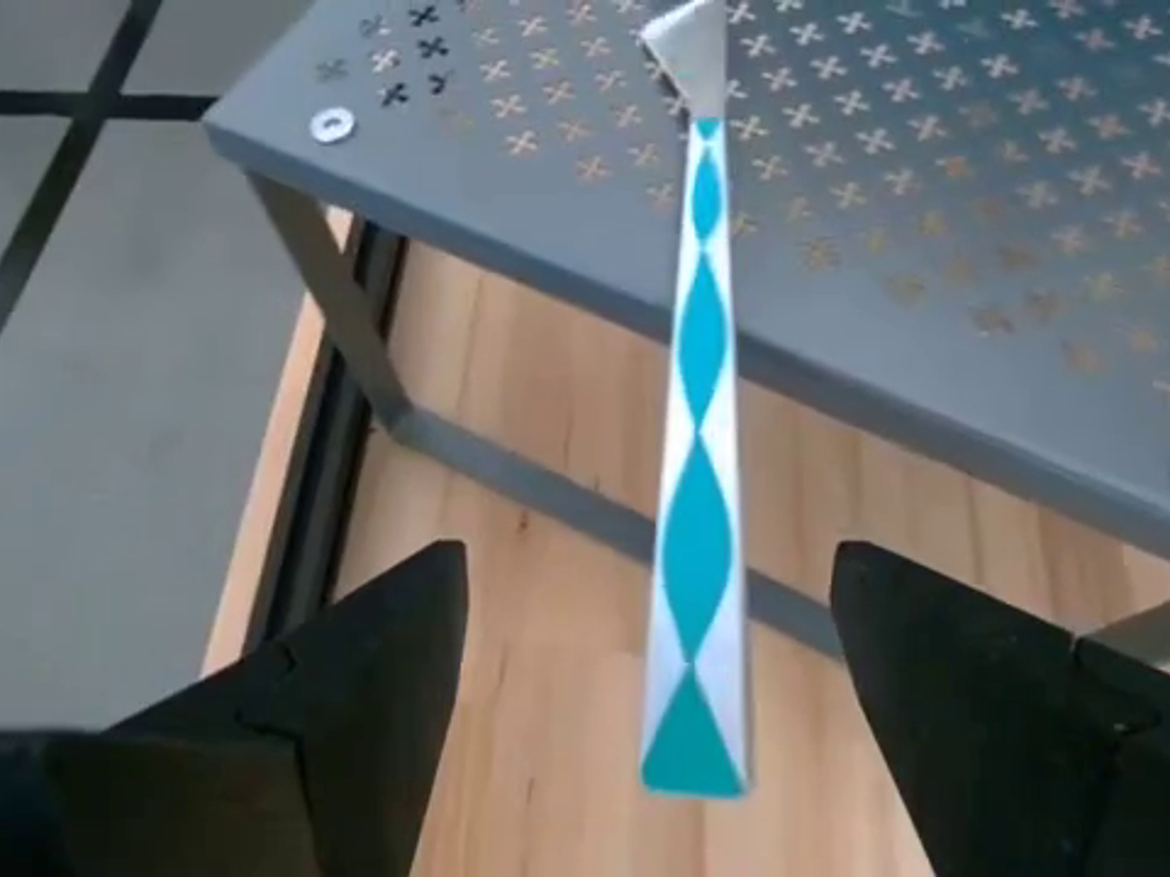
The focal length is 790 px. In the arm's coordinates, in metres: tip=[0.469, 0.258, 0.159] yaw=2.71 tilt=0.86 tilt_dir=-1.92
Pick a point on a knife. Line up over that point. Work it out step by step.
Knife: at (698, 490)
Going straight down, the gripper lands at: (657, 582)
Gap right in the image ≈ 0.007 m
Gap up in the image ≈ 0.013 m
Image right, in the arm's axes = (cos(yaw), sin(yaw)) = (cos(2.71), sin(2.71)) = (-0.908, 0.418)
Image up, in the arm's axes = (-sin(yaw), cos(yaw)) = (-0.418, -0.908)
Move = gap right × image right + gap up × image up = 0.007 × (-0.908, 0.418) + 0.013 × (-0.418, -0.908) = (-0.012, -0.009) m
Goal = tip + move = (0.469, 0.258) + (-0.012, -0.009) = (0.457, 0.249) m
Distance to move = √((-0.012)² + (-0.009)²) = 0.015 m
Lined up to begin with (within 0.02 m)? 0.015 < 0.02, so yes
